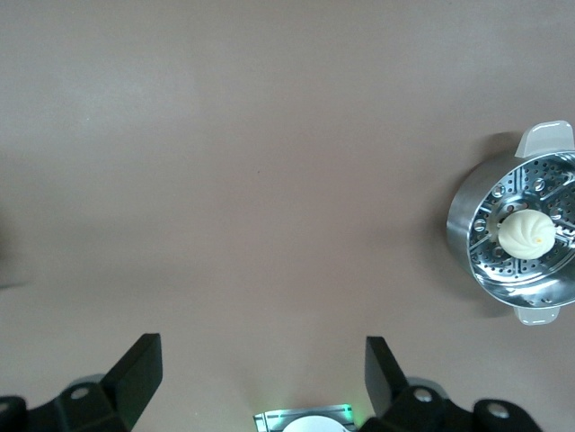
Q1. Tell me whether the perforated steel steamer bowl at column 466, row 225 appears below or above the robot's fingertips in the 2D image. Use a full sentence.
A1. The perforated steel steamer bowl at column 466, row 225 appears above the robot's fingertips in the 2D image.

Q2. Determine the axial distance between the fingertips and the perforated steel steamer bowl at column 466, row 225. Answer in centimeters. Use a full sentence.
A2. For the fingertips to be even with the perforated steel steamer bowl at column 466, row 225, the arm must advance 33.6 cm.

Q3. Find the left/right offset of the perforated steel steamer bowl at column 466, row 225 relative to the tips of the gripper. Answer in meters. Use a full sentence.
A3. The horizontal offset in the image from the tool tip to the perforated steel steamer bowl at column 466, row 225 is 0.269 m to the right.

